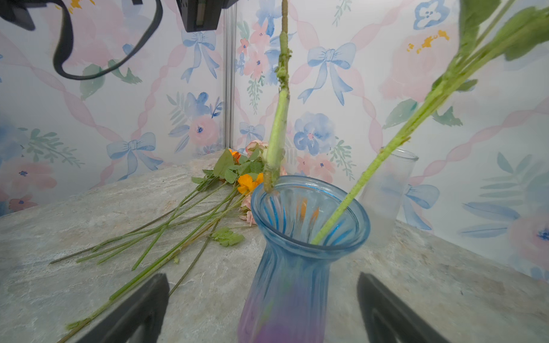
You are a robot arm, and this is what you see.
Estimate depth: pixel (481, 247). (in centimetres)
I'd estimate 51.6 centimetres.

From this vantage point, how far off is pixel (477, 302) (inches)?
Around 15.2 inches.

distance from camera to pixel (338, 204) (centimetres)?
It's about 20.3 centimetres away.

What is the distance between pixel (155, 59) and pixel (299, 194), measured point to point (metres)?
Close to 0.643 metres.

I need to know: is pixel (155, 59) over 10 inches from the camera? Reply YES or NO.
YES

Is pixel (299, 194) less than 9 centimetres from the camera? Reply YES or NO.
NO

